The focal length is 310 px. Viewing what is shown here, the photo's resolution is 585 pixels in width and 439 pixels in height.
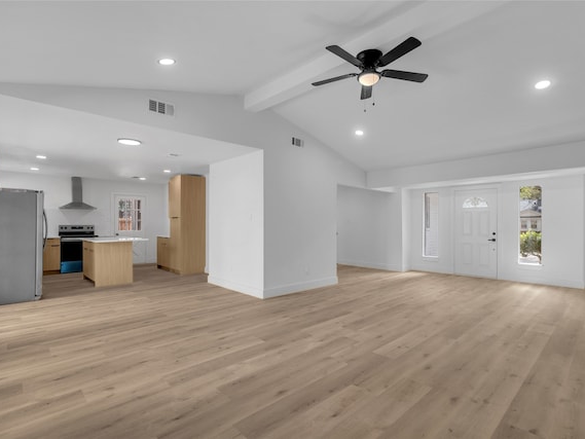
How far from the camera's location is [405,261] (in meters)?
8.34

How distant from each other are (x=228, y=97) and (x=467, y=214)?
245 inches

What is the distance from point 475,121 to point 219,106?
416 cm

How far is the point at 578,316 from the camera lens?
4174 mm

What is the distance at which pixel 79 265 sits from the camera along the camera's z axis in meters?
8.31

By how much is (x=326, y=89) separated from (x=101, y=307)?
4.74 metres

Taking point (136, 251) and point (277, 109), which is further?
point (136, 251)

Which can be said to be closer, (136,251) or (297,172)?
(297,172)

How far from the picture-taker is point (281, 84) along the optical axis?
169 inches

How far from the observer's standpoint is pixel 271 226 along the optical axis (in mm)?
5507

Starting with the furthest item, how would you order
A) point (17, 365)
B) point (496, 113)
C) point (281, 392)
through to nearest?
point (496, 113)
point (17, 365)
point (281, 392)

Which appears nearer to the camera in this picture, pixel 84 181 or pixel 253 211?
pixel 253 211

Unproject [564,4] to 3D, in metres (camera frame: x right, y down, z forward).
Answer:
(2.52, -1.99, 2.75)

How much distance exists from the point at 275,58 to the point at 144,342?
11.6ft

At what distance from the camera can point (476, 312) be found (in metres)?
4.41

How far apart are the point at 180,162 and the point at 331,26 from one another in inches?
179

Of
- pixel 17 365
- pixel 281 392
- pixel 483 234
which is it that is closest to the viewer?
pixel 281 392

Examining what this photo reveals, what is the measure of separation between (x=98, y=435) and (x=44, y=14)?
2.92m

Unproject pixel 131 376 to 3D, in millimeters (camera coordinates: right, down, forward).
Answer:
(-1346, 1317, 2661)

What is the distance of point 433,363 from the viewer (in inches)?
111

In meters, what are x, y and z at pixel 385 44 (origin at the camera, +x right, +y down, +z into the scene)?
(0.94, -1.77, 3.10)

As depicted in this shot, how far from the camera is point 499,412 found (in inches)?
81.4

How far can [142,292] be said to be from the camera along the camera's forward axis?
19.4ft
